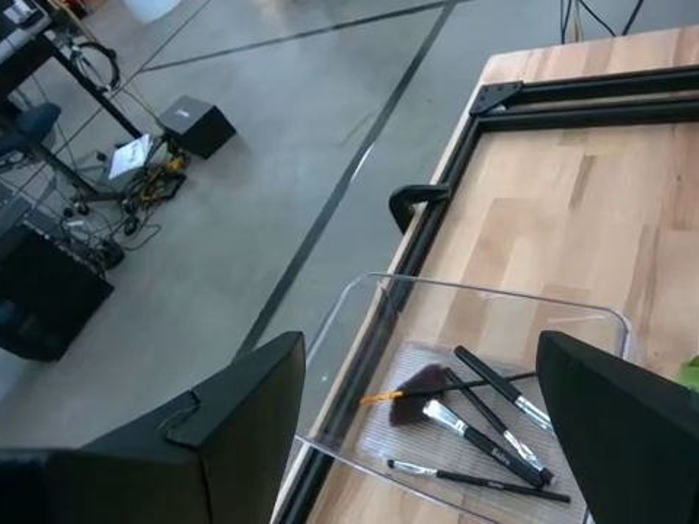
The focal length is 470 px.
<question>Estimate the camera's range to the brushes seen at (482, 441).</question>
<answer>Its depth is about 0.38 m.</answer>
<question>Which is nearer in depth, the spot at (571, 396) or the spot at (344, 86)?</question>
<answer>It looks like the spot at (571, 396) is nearer.</answer>
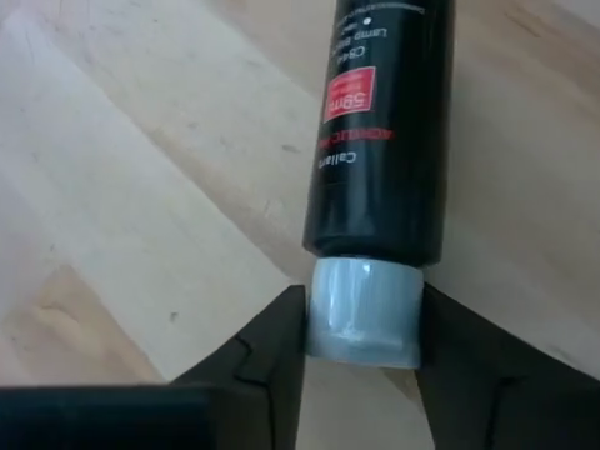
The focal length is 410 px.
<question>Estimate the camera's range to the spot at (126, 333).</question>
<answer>Its depth is about 0.12 m.</answer>
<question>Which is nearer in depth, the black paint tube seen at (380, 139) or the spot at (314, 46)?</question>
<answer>It looks like the black paint tube seen at (380, 139) is nearer.</answer>
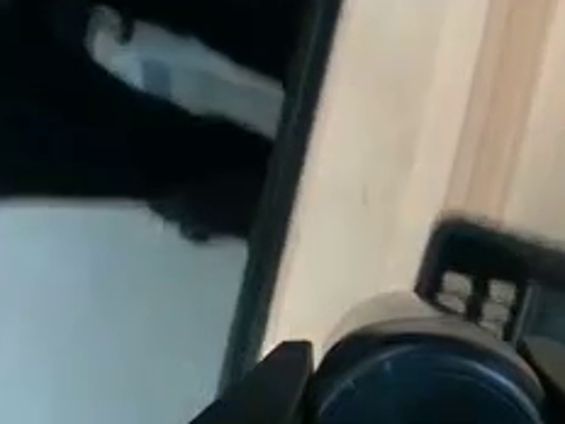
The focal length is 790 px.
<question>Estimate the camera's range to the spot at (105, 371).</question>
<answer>Its depth is about 1.40 m.</answer>
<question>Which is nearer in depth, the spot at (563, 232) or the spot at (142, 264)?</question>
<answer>It looks like the spot at (563, 232) is nearer.</answer>
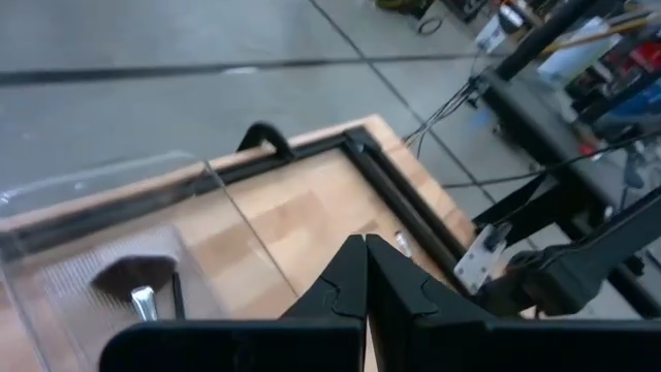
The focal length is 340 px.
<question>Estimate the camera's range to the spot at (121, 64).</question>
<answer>Its depth is about 1.59 m.</answer>
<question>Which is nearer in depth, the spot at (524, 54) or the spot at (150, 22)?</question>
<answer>It looks like the spot at (524, 54) is nearer.</answer>
